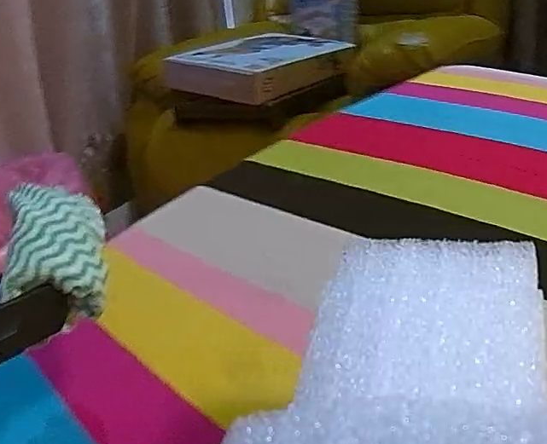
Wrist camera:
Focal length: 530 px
The spot at (31, 174) lies at roughly 46 centimeters from the camera.
The distance between the lens and the spot at (107, 62) is 144 centimeters.
The range from the camera to the spot at (336, 170) is 37 centimeters.
Along the camera's viewing axis, the spot at (228, 115) is 115 centimeters out.
For the spot at (154, 23) versus the spot at (0, 298), the deeper object is the spot at (154, 23).
